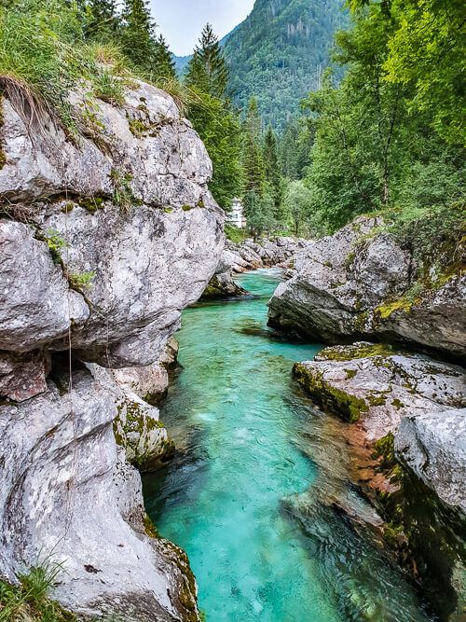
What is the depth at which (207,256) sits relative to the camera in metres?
4.68

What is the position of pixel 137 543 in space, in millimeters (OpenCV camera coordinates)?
(-1090, 2649, 3930)

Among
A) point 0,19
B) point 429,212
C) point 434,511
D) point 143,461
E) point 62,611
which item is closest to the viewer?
point 62,611

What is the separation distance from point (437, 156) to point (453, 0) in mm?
9389

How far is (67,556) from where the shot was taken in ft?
10.5

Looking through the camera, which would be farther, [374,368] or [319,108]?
[319,108]

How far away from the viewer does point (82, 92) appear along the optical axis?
3588mm

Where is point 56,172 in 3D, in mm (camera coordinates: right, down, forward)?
(-1599, -1249, 3117)

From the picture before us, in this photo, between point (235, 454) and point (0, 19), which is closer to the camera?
point (0, 19)

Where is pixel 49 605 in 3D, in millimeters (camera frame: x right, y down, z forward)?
(-1368, 2200, 2572)

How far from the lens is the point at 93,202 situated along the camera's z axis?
11.4 feet

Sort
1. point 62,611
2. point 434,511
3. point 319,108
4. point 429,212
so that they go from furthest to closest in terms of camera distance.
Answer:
point 319,108 > point 429,212 > point 434,511 > point 62,611

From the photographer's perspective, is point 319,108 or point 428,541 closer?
point 428,541

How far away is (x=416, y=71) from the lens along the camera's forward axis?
25.6 feet

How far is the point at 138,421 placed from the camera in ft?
20.9

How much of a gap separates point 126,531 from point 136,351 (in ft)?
6.85

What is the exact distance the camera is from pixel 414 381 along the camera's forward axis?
27.6 ft

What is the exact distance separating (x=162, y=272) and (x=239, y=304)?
17.0 metres

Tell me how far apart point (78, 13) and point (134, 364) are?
14.4 feet

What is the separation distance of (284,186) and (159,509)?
63.5m

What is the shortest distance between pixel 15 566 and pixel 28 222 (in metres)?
2.79

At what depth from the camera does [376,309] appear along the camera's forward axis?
1040 centimetres

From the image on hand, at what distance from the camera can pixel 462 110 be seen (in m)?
7.91
